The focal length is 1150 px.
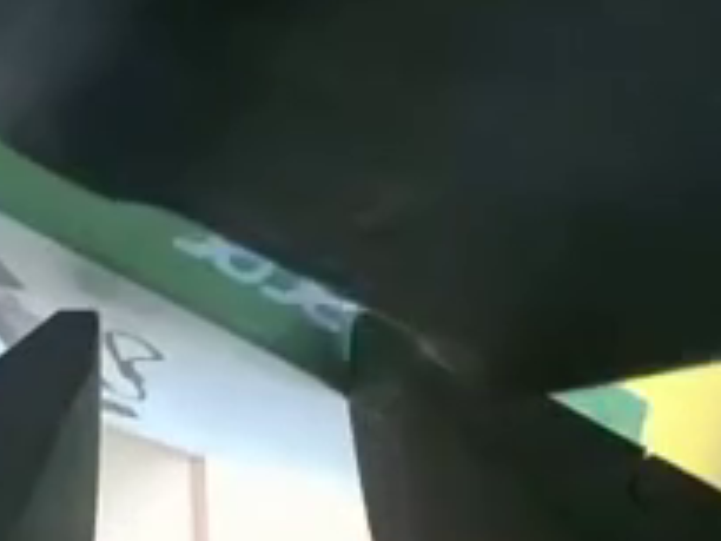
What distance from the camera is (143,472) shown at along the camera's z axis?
190mm

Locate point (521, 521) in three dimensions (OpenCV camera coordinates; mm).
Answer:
(9, 15, 77)

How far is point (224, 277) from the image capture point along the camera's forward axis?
102mm

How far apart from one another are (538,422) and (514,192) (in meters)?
0.03

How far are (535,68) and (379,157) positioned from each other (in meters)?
0.01

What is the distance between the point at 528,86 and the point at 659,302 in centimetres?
1.7

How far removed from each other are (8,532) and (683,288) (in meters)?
0.04

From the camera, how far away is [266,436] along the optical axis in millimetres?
137

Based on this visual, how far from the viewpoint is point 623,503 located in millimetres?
74

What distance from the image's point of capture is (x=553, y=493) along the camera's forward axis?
0.07 meters

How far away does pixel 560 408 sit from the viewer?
0.09 meters

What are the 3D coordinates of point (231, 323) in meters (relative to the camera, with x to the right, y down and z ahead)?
(-0.012, 0.005, 0.102)

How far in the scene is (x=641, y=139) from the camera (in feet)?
0.17

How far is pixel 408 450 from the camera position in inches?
3.71

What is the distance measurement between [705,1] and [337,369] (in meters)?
0.07

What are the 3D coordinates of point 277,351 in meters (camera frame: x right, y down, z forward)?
(-0.008, 0.007, 0.105)

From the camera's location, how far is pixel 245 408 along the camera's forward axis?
127 millimetres
